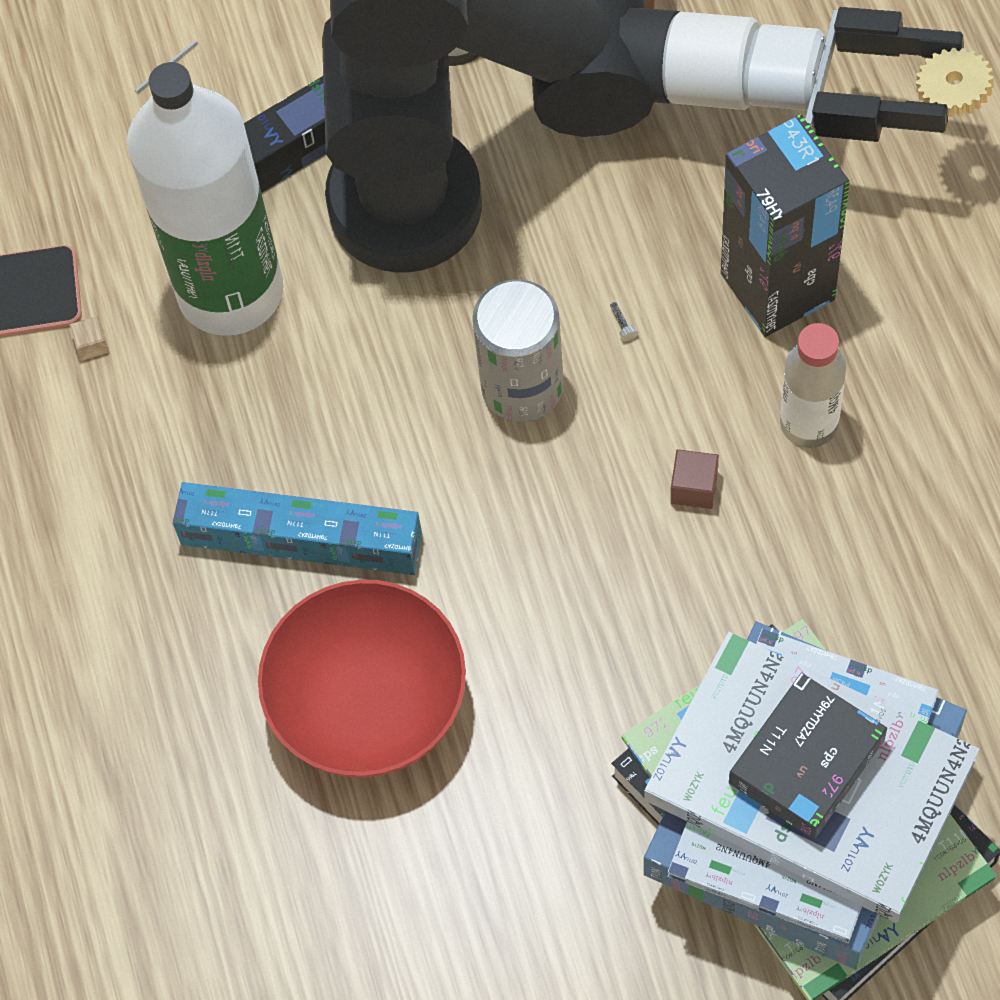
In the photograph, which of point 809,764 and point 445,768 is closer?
point 809,764

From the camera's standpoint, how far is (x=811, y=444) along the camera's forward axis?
2.194 meters

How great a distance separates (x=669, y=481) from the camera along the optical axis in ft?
7.198

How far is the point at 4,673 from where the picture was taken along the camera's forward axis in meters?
2.156

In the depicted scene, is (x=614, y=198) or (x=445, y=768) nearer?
(x=445, y=768)

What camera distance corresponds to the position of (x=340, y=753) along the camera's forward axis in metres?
2.104

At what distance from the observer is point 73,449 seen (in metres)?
2.232

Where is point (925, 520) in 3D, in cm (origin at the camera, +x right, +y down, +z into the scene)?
(32.9, 1.6, 216.9)

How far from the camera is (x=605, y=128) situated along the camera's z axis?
7.466 ft

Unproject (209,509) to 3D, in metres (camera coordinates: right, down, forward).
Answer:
(-0.223, 0.007, 2.155)

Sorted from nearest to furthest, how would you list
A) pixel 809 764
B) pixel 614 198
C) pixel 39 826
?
pixel 809 764, pixel 39 826, pixel 614 198

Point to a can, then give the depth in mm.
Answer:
(518, 350), 2111 mm

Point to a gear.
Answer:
(955, 69)

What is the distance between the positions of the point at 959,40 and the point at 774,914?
2.318 feet

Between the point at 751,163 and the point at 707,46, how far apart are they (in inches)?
6.04

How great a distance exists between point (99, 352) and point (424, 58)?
0.415 meters

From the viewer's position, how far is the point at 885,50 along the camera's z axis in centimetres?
221.7

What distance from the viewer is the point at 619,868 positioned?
2.068 meters

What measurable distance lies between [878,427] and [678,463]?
16.7cm
